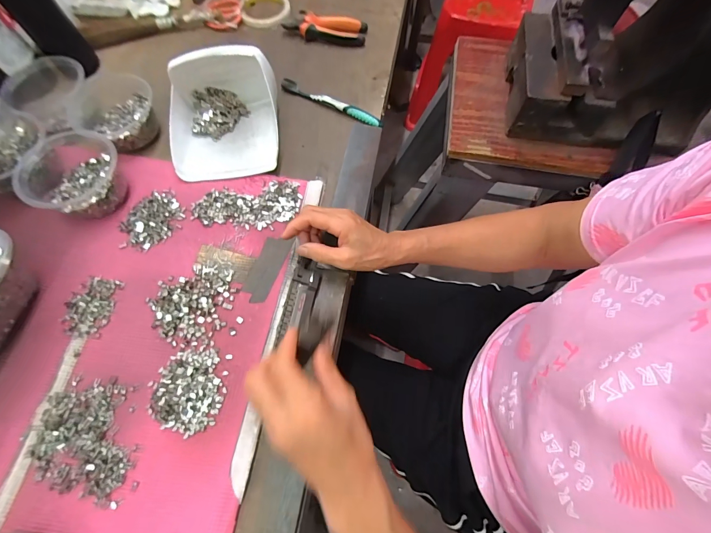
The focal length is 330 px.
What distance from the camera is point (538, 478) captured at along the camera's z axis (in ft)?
0.862

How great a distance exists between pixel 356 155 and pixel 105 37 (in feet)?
1.668

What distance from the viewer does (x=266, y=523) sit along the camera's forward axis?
324mm

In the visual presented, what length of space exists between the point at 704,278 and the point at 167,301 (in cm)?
47.8

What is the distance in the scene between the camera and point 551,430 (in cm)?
26.7

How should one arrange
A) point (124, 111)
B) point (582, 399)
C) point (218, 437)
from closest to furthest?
1. point (582, 399)
2. point (218, 437)
3. point (124, 111)

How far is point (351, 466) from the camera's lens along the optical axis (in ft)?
0.774

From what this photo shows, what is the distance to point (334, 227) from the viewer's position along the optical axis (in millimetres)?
367

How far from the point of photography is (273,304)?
39.9cm

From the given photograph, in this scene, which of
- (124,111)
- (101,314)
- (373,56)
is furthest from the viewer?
(373,56)

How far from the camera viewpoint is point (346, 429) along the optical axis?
0.248 metres

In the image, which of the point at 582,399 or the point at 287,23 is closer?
the point at 582,399

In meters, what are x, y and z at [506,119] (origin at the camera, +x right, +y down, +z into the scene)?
(0.259, -0.253, 0.559)

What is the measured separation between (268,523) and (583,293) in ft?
1.224

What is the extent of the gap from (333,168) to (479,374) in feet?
1.174

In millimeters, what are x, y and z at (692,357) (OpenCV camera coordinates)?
(189, 51, 183)

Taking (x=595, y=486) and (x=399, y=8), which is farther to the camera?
(x=399, y=8)

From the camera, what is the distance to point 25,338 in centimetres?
38.2

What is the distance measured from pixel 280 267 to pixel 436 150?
68.6 centimetres

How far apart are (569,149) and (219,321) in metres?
0.597

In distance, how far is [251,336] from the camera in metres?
0.383

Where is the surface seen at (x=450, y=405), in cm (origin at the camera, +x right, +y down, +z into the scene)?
(14.3, 20.9, 49.0)

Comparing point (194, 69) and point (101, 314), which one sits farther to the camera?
point (194, 69)
